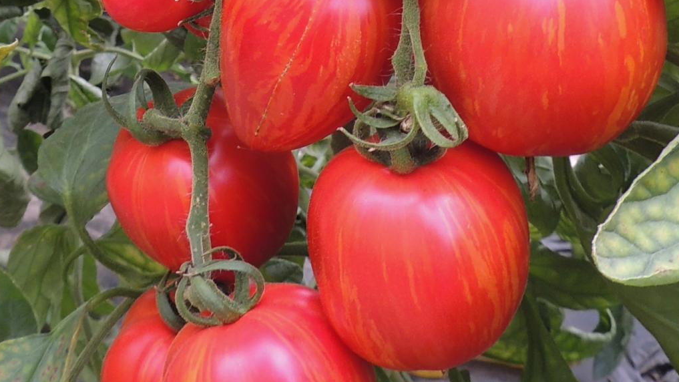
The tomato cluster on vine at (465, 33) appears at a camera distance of 34.0 centimeters.
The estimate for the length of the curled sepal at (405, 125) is 3.2 centimeters.
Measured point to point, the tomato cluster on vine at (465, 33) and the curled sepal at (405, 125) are 2.8 centimeters apart.
